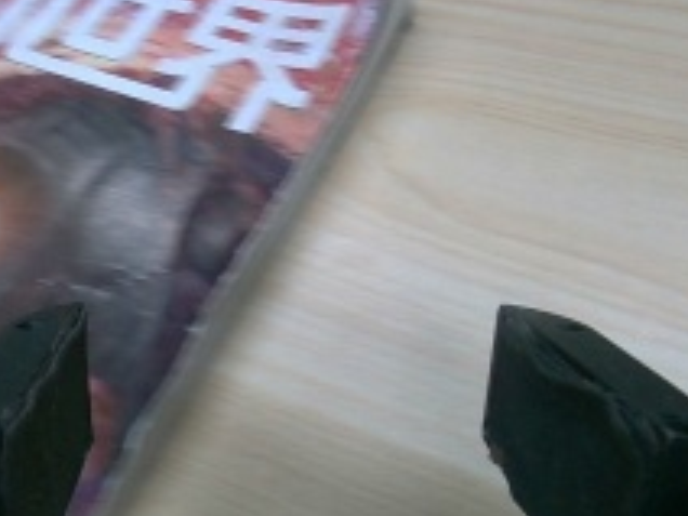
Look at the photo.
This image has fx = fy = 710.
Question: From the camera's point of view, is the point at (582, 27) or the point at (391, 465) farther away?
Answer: The point at (582, 27), it's more distant.

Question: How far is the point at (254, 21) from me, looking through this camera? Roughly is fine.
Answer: Maybe 19 cm.

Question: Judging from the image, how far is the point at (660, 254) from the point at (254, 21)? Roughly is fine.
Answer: They're about 11 cm apart.

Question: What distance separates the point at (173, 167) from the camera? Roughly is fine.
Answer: Approximately 16 cm.

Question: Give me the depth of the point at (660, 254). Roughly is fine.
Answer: Roughly 14 cm.

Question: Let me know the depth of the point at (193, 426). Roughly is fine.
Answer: Approximately 13 cm.

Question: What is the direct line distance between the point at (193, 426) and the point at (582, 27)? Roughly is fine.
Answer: Roughly 13 cm in a straight line.

